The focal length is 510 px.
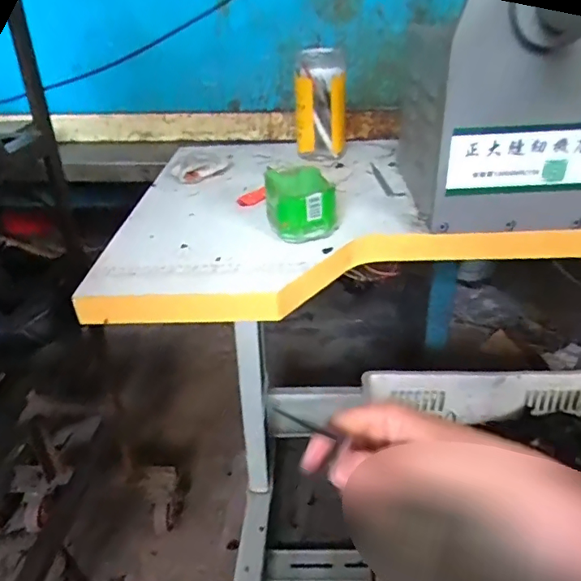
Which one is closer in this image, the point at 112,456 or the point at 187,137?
the point at 112,456

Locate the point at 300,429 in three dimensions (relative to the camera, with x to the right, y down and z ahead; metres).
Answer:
(0.023, 0.314, 1.152)

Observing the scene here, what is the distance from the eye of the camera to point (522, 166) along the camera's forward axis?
57.4 centimetres

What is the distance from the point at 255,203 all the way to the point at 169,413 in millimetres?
787

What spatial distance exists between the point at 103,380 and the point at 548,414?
1005 mm

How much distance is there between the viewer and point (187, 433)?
4.445 feet

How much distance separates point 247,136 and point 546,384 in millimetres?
855

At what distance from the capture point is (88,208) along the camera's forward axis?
122.7 centimetres

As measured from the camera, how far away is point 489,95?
0.41m

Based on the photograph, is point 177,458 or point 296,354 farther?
point 296,354

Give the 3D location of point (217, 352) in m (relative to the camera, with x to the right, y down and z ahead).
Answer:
(-0.182, 0.156, 1.280)

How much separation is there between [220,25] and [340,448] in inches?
38.46

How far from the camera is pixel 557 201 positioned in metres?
0.62

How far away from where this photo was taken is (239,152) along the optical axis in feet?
3.24

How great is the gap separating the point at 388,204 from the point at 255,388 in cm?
47.2

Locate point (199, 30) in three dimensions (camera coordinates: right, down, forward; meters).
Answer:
(-0.196, -0.558, 1.096)

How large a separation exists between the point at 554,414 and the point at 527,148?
73.4cm

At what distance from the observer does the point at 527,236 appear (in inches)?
24.37

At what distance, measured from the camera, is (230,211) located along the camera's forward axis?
73.9 centimetres

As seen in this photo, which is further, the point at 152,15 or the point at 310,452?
the point at 152,15

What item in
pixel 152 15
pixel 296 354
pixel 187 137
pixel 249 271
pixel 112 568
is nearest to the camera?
pixel 249 271

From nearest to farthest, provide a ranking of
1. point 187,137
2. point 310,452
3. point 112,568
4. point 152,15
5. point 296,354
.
1. point 310,452
2. point 112,568
3. point 152,15
4. point 187,137
5. point 296,354

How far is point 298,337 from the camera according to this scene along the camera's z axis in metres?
1.79
